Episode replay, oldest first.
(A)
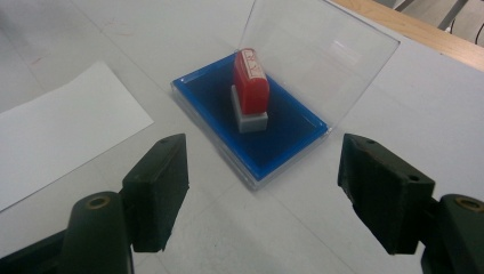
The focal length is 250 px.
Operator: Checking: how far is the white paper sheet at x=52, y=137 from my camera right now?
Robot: around 0.221 m
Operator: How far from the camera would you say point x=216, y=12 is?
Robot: around 0.353 m
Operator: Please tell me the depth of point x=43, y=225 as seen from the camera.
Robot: around 0.179 m
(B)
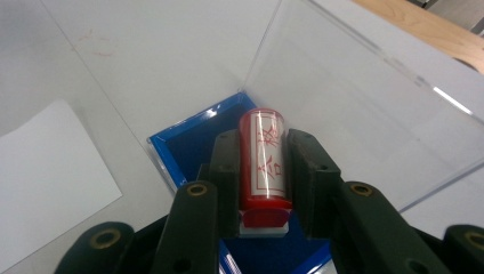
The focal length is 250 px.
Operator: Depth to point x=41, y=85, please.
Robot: around 0.226 m
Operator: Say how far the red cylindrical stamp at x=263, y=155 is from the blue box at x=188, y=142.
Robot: around 0.100 m
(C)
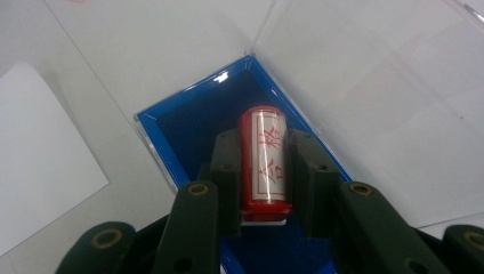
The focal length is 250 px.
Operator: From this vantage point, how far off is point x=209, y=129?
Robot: around 0.145 m
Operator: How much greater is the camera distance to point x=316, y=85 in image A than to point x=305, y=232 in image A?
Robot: around 0.072 m
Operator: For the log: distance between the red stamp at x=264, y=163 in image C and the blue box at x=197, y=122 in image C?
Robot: around 0.069 m
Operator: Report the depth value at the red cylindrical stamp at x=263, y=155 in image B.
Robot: around 0.090 m
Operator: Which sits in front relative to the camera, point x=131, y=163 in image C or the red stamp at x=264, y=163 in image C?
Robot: the red stamp at x=264, y=163 in image C
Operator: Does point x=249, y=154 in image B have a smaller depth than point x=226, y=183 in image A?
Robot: yes
